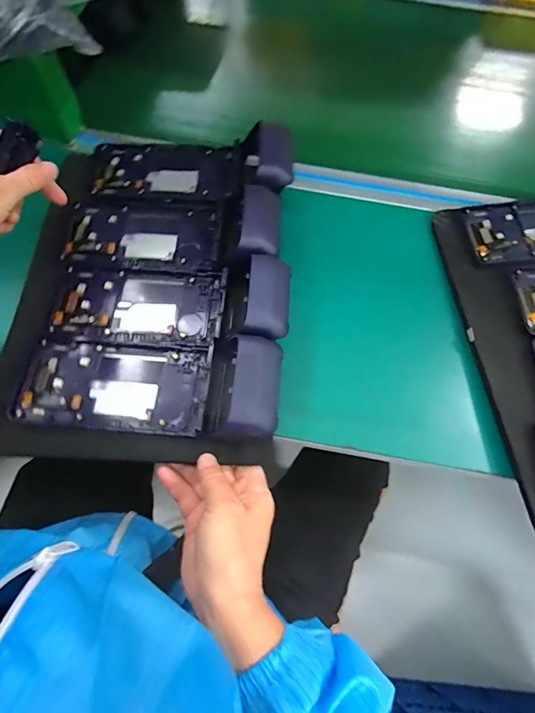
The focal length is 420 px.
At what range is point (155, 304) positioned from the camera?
1.303 ft

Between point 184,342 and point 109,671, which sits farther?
point 184,342

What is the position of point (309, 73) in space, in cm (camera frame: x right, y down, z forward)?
(7.7, -51.4, 75.8)

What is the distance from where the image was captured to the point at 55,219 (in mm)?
451

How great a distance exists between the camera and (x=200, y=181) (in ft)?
1.552

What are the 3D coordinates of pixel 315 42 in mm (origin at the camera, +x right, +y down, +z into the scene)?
(88, -574, 763)

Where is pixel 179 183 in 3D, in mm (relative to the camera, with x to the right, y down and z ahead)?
(-100, -196, 473)

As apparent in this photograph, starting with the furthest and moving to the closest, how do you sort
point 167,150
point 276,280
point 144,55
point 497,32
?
1. point 497,32
2. point 144,55
3. point 167,150
4. point 276,280

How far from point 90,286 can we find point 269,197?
0.200 metres

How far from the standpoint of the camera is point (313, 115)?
0.733m

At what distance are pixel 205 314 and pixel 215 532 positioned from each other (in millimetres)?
197

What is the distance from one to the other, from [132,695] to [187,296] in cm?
30.4

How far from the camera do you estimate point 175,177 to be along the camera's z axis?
1.565ft

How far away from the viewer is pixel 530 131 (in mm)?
705

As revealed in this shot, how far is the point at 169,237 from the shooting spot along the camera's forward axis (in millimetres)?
434

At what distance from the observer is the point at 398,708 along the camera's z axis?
75.2 cm

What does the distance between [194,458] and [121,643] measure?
15.2cm

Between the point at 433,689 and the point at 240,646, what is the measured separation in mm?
898

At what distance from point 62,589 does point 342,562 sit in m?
0.399

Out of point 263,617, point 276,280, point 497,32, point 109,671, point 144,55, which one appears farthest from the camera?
point 497,32

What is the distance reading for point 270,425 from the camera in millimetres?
323

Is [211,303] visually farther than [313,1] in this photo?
No

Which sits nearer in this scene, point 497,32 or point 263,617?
point 263,617
